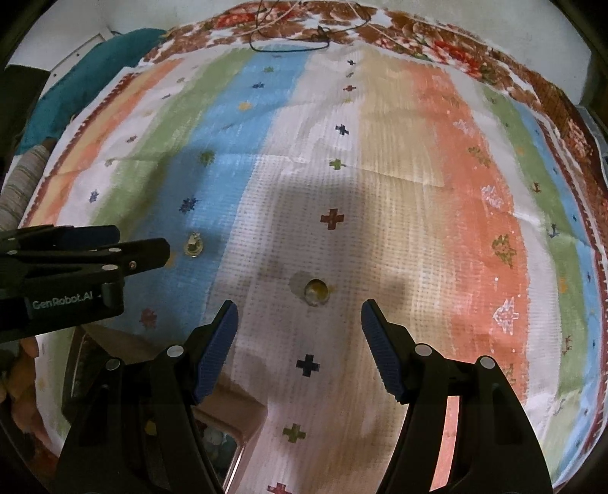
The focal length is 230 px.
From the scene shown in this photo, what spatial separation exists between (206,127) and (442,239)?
0.991ft

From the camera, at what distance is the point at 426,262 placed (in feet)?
0.576

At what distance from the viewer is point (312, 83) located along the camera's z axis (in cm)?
29.0

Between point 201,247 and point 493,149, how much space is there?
405 mm

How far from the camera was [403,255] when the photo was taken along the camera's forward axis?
0.585 ft

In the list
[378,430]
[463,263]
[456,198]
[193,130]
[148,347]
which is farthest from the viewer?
[193,130]

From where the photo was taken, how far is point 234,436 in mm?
79

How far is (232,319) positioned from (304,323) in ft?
0.217

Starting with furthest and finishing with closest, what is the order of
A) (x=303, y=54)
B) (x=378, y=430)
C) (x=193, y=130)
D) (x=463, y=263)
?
(x=303, y=54), (x=193, y=130), (x=463, y=263), (x=378, y=430)

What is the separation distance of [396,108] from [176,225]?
1.013ft

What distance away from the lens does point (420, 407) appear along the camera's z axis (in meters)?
0.049

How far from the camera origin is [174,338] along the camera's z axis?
0.525ft

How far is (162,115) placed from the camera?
0.932 ft

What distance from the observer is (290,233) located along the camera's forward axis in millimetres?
189

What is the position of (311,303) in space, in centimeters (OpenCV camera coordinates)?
(0.5, 4.0, 16.6)

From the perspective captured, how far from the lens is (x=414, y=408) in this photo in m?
0.049

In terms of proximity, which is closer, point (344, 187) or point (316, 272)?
point (316, 272)

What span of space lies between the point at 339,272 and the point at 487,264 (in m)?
0.149

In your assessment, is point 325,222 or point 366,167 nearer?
point 325,222

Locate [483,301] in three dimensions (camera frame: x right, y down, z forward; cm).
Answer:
(16.2, 4.8, 16.0)

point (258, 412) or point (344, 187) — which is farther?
point (344, 187)

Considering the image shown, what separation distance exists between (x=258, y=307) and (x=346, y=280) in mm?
69

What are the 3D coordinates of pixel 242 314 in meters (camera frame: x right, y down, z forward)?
(-0.045, 0.049, 0.165)
